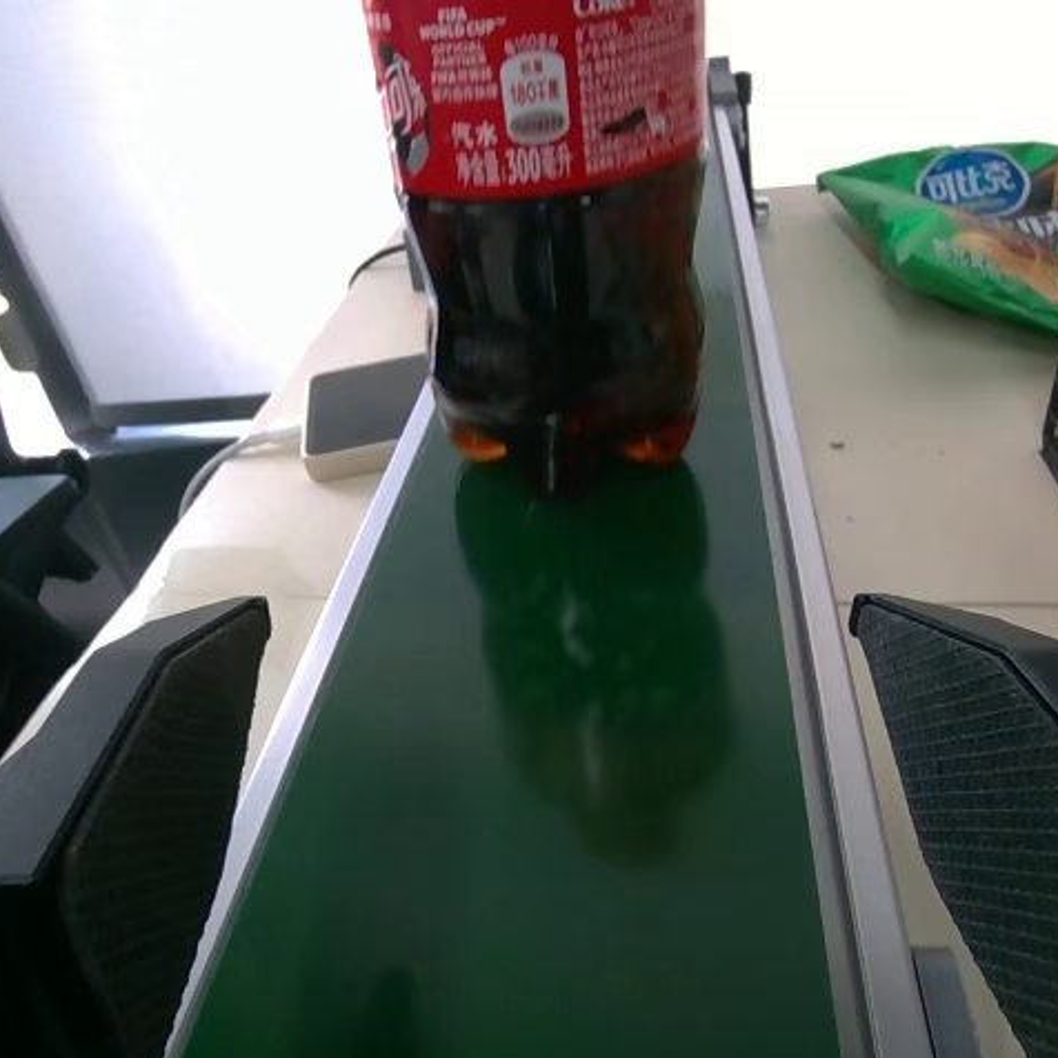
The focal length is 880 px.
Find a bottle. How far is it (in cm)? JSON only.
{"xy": [543, 116], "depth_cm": 15.2}
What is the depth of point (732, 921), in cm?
11.8
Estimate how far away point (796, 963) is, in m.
0.111
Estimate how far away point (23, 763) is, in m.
0.065
